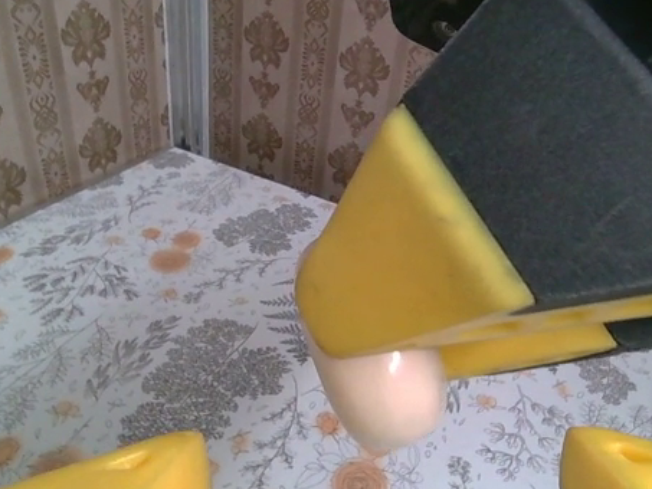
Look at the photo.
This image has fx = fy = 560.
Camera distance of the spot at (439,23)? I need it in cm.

16.0 cm

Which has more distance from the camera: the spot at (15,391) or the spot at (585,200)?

The spot at (15,391)

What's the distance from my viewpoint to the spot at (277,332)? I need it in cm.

51.1 cm

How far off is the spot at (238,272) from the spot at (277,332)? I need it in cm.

9.7 cm

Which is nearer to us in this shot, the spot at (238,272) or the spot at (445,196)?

The spot at (445,196)

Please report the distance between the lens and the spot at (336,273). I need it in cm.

9.2 cm

